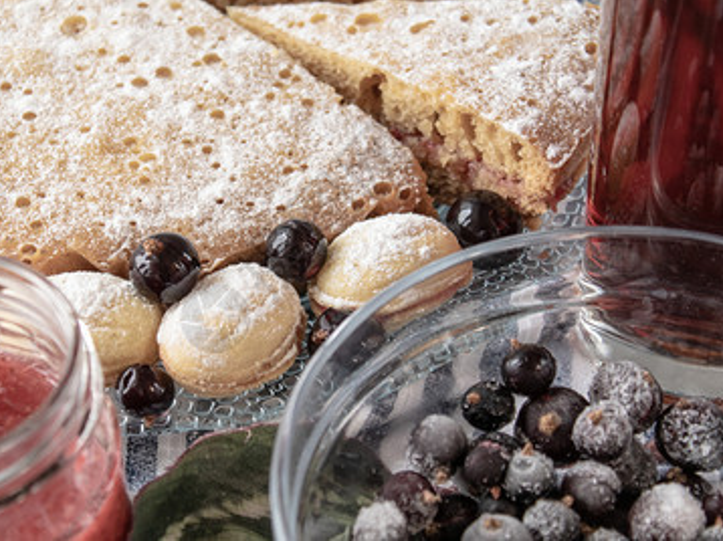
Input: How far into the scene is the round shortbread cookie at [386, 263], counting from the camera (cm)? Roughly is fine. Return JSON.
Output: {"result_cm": 38}
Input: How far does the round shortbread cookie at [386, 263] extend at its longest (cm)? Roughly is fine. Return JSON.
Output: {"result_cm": 3}
